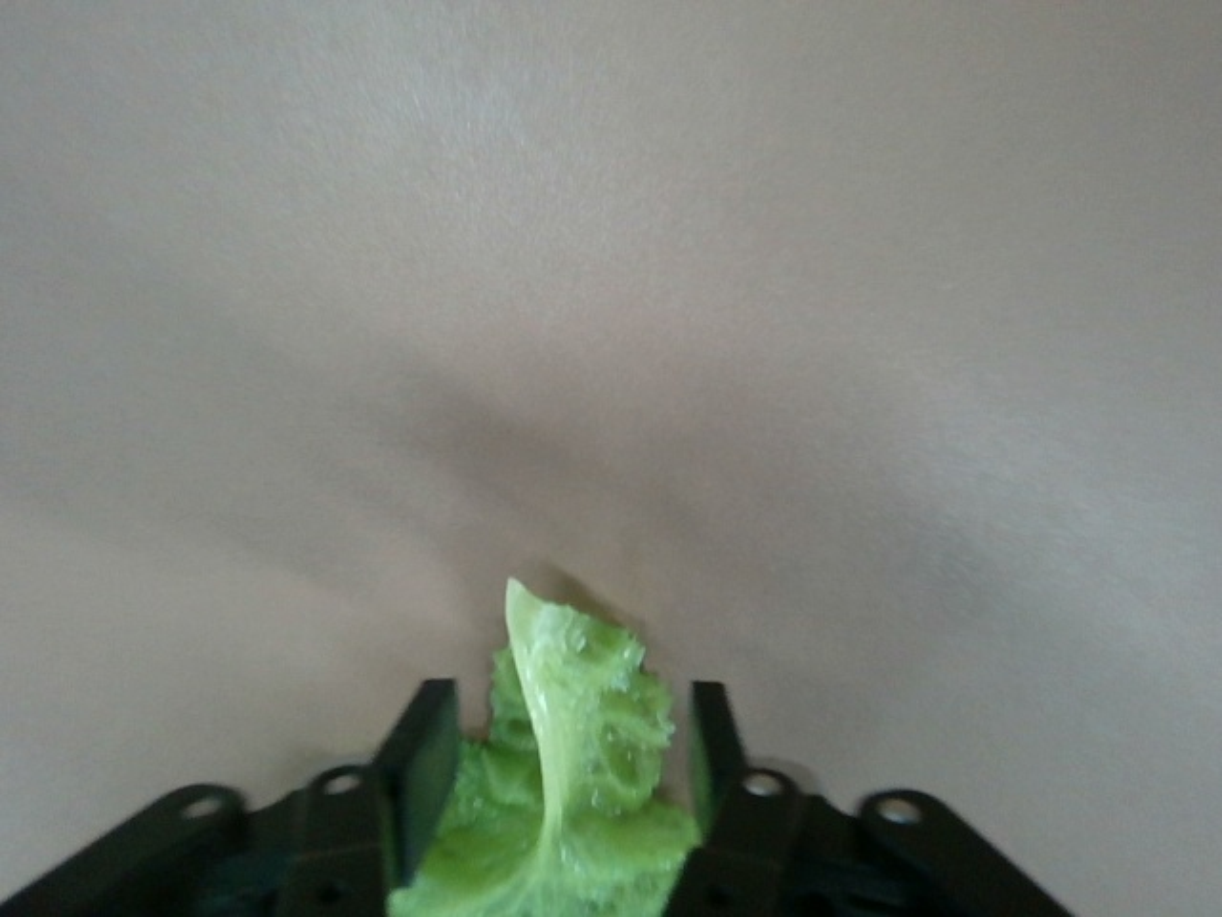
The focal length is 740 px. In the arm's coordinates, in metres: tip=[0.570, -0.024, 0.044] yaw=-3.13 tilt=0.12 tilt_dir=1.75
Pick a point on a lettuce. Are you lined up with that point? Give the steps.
Lettuce: pixel (573, 767)
Spot straight below the gripper: (575, 687)
Offset right in the picture ≈ -0.001 m
Offset up in the picture ≈ -0.027 m
Picture right, in the arm's axes = (cos(yaw), sin(yaw)) = (cos(-3.13), sin(-3.13)) = (-1.000, -0.012)
Picture up, in the arm's axes = (-sin(yaw), cos(yaw)) = (0.012, -1.000)
Move = offset right · picture right + offset up · picture up = -0.001 · (-1.000, -0.012) + (-0.027) · (0.012, -1.000) = (0.001, 0.027) m
Target = tip + move = (0.570, -0.024) + (0.001, 0.027) = (0.571, 0.003) m
Length of the move = √(0.001² + 0.027²) = 0.027 m
Lined up (within 0.02 m)? 0.027 ≥ 0.02, so no
